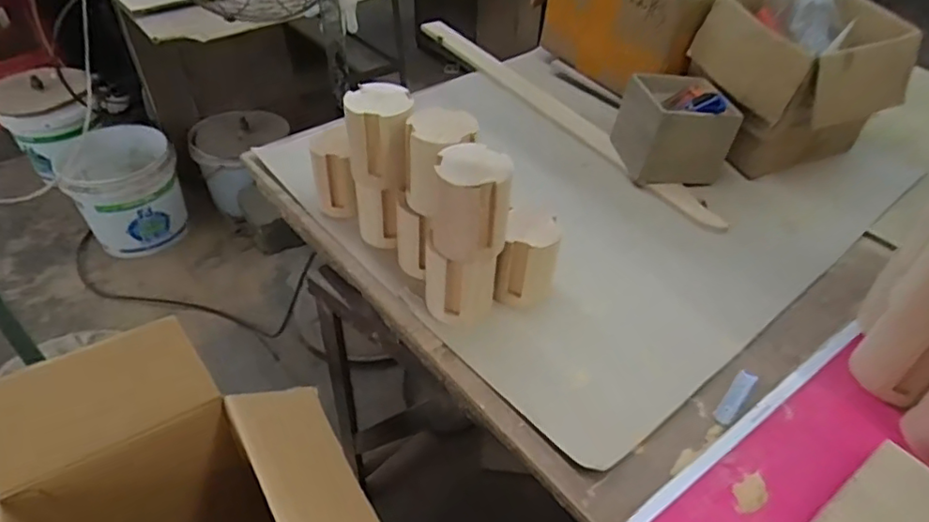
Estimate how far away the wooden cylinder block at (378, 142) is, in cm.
70.4
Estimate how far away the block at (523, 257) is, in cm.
71.0
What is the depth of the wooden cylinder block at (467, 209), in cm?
62.6
